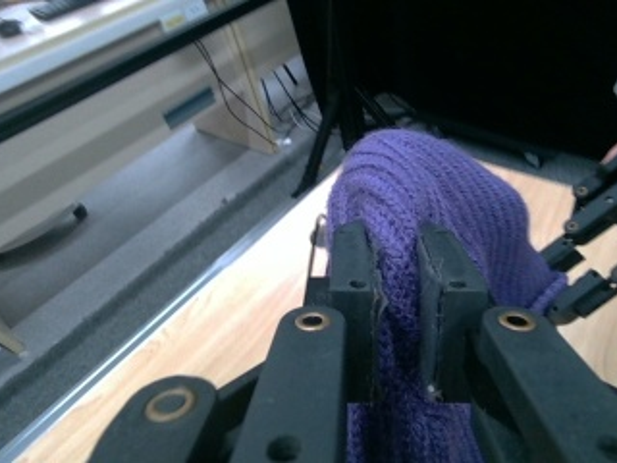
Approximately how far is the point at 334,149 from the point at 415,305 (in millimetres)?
1778

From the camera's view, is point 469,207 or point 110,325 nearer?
point 469,207

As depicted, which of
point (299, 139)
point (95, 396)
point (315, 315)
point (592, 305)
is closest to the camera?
point (315, 315)

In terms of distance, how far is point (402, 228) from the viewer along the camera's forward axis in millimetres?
100

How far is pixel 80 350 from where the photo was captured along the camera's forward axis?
53.13 inches

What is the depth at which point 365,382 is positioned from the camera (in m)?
0.081

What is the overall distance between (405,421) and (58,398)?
143.5 centimetres

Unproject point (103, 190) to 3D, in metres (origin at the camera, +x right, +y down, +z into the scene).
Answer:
(-0.908, -0.185, 1.950)

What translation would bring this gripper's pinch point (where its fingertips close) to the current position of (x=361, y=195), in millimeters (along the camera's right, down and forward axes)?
(-5, -18, 6)

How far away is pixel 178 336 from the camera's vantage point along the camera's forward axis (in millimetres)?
541

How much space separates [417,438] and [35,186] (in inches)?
56.77

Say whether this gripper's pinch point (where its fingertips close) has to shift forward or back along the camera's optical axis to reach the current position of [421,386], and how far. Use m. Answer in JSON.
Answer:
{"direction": "back", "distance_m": 0.023}

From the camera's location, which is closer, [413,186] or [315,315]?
[315,315]

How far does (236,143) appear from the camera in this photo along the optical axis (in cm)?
198.2

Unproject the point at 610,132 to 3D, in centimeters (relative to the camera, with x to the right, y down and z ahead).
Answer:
(92.5, -30.6, 119.6)

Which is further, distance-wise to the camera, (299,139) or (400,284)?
(299,139)

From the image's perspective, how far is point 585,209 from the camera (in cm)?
22.3

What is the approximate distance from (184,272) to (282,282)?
3.266ft

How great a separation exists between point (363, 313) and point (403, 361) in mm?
22

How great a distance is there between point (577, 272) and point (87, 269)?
1597mm

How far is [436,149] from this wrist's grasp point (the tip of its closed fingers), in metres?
0.045

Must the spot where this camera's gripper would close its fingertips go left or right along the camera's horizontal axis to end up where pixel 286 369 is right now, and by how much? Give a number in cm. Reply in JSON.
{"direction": "left", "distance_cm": 2.3}

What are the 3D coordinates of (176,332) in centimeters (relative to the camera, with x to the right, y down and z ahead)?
(-16.5, 12.8, 54.5)

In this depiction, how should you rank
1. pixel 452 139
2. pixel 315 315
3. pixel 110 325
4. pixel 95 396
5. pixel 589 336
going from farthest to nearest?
pixel 452 139, pixel 110 325, pixel 95 396, pixel 589 336, pixel 315 315

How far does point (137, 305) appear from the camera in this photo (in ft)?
4.671

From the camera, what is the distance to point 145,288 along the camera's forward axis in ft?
4.821

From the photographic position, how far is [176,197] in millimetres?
1788
